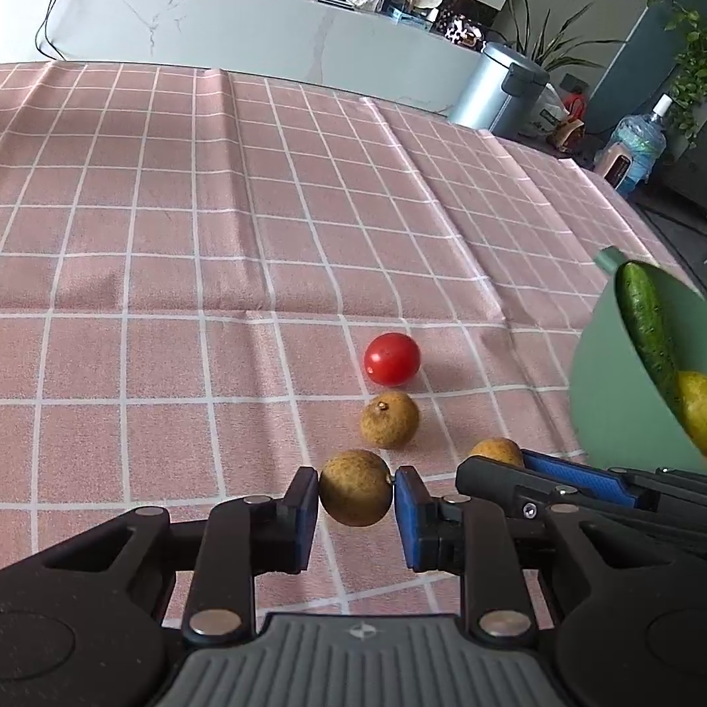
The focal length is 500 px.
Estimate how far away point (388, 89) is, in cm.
165.8
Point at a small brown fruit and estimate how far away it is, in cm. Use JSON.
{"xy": [353, 479], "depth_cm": 14.4}
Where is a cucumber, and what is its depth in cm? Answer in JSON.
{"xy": [640, 303], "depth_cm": 27.1}
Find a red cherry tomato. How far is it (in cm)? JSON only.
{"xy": [393, 357], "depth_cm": 24.5}
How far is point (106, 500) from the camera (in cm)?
16.9
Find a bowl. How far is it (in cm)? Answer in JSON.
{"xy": [622, 420], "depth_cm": 22.9}
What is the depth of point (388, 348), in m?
0.245
